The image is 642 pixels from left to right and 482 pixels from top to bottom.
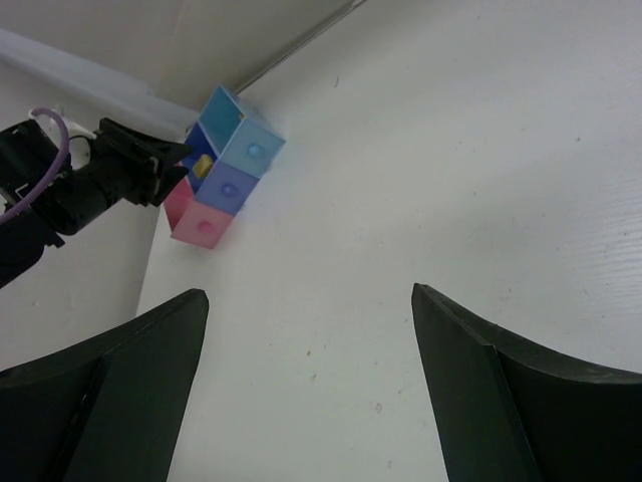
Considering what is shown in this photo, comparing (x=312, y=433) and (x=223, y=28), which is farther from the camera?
(x=223, y=28)

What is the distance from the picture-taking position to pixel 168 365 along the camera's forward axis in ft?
0.365

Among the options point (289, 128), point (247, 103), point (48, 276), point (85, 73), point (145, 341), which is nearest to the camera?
point (145, 341)

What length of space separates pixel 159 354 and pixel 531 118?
0.346 meters

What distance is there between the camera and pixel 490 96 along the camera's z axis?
1.213ft

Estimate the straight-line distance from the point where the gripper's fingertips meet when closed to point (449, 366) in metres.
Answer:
0.060

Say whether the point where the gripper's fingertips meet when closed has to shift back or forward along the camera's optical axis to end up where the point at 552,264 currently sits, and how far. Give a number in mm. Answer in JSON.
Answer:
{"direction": "forward", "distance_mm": 142}

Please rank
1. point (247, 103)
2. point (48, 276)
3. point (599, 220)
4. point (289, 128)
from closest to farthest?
point (599, 220)
point (289, 128)
point (247, 103)
point (48, 276)

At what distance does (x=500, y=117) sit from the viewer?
357 mm

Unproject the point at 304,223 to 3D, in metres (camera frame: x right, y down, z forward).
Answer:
(-0.024, -0.026, 0.513)

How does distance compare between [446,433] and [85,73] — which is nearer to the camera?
[446,433]

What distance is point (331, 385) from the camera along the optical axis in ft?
1.329

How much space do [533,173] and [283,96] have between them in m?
0.444

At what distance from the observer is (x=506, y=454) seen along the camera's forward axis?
75mm

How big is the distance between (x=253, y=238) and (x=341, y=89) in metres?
0.244

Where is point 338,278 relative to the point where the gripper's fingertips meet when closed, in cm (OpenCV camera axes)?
(2.2, 1.9, 29.2)

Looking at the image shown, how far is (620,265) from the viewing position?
0.859ft

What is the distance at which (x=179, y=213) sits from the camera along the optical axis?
68.6 cm

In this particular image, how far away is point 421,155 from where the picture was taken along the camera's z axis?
40.9 cm

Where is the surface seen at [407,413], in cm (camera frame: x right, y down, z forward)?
(7.3, 14.5, 33.8)

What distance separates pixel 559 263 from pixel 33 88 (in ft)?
3.297

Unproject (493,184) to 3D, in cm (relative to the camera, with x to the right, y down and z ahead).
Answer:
(14.8, -5.2, 34.3)

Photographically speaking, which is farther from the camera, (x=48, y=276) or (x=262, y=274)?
(x=48, y=276)

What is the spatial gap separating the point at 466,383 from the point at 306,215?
43.1 cm

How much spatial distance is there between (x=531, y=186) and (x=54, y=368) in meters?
0.336

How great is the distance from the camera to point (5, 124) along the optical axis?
0.772m

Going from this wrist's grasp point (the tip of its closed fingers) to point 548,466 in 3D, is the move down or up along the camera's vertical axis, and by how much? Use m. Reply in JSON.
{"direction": "down", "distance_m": 0.018}
